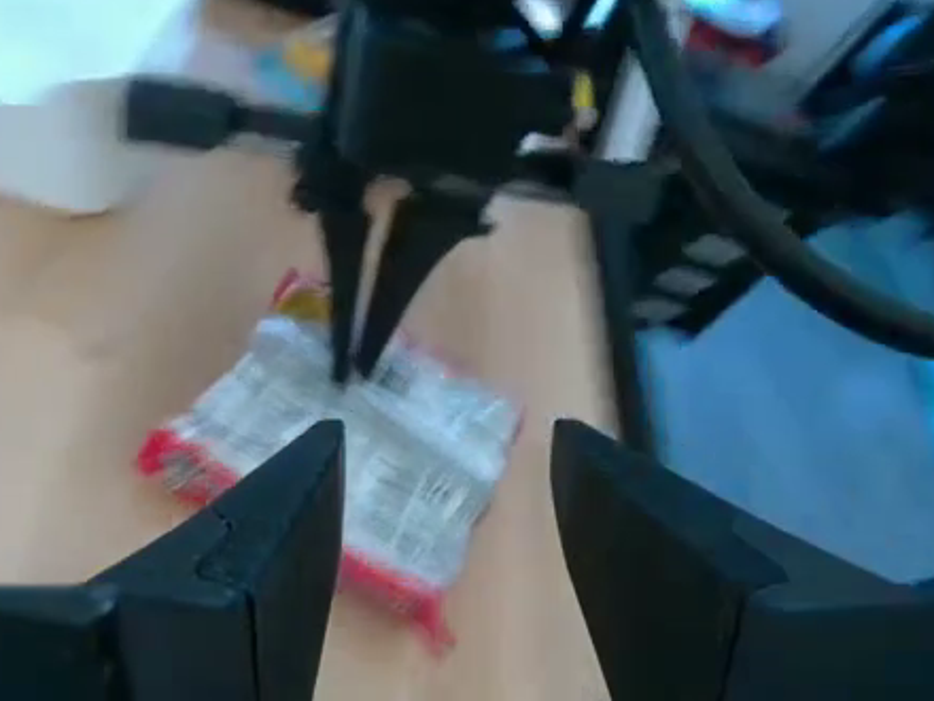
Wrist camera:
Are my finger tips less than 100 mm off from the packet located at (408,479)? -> No
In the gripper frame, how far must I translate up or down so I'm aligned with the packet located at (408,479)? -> 95 mm down
